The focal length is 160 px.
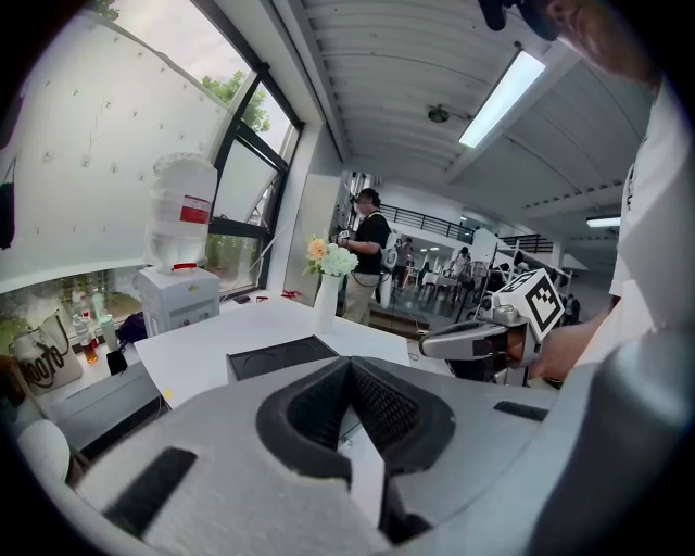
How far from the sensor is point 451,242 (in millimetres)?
4097

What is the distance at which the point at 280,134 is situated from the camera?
157.6cm

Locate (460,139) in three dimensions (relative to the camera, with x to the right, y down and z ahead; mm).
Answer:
(1195, -1435, 1207)

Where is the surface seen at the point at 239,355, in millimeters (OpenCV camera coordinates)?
(-237, 176, 303)

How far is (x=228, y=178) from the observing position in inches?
44.29

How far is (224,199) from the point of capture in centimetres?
117.2

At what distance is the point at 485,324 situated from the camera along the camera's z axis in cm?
17.1

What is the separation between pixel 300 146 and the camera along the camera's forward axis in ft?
5.536

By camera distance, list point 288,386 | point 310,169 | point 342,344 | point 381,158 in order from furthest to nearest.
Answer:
1. point 381,158
2. point 310,169
3. point 342,344
4. point 288,386

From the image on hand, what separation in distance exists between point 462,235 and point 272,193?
4786 mm

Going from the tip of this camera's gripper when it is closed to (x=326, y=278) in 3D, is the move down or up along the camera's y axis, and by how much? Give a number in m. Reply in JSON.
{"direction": "up", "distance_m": 0.044}

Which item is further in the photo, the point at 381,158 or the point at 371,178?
the point at 371,178

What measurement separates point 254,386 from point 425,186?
3374mm

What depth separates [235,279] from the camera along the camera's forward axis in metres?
1.661

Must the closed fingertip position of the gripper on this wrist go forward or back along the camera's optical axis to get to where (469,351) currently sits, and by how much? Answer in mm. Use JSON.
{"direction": "forward", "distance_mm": 41}

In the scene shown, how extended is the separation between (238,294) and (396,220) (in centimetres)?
423.4

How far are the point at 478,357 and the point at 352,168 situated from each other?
3.367m

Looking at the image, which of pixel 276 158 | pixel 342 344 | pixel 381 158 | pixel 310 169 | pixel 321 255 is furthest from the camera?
pixel 381 158

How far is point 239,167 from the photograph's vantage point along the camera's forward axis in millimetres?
1188

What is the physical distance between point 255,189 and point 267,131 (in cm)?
69.9

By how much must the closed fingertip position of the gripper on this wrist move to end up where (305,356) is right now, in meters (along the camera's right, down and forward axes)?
(-0.109, 0.145, 0.262)

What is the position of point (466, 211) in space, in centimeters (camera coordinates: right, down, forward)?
(345.6, -188.1, 395.0)

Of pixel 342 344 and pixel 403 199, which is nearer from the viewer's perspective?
pixel 342 344

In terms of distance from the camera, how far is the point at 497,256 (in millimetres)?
2654

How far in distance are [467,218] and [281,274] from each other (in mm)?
5051

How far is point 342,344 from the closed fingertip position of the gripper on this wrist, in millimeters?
514

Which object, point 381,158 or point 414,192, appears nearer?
point 381,158
